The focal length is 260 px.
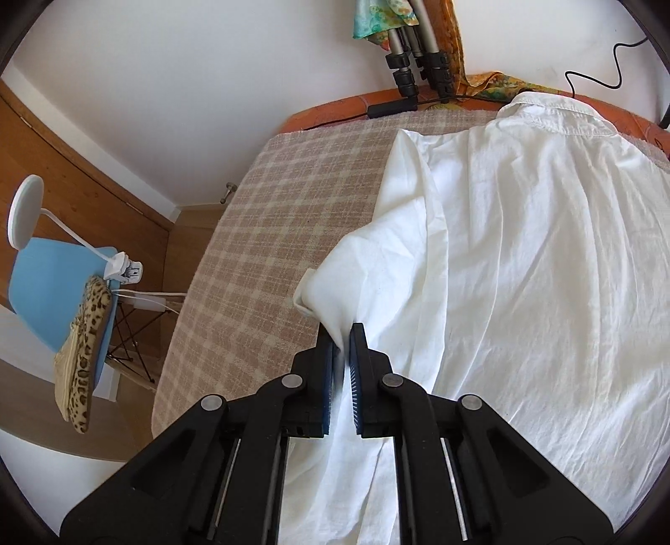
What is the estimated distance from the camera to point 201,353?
27.1 centimetres

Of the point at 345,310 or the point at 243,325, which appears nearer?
the point at 345,310

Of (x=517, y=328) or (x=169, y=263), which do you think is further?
(x=169, y=263)

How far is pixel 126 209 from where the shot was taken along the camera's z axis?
1.03m

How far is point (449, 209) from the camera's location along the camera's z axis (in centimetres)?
19.0

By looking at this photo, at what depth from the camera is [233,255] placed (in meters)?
0.31

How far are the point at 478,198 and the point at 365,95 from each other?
0.944ft

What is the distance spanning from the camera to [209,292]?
310mm

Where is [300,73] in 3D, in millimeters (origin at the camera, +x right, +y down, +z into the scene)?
(-62, -325, 347)

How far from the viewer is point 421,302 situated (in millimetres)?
154

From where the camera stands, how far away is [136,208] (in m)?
1.08

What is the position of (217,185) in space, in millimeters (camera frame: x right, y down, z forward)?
(-461, -306, 889)

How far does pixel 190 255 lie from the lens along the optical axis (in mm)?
1092

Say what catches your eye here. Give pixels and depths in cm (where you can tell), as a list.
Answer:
- beige checked cloth (268, 234): 29.7 cm
- blue chair (55, 285)
- white shirt (544, 260): 13.7 cm

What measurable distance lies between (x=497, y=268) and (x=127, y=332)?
3.264ft

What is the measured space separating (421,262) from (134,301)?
2.389 ft

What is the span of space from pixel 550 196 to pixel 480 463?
0.20m
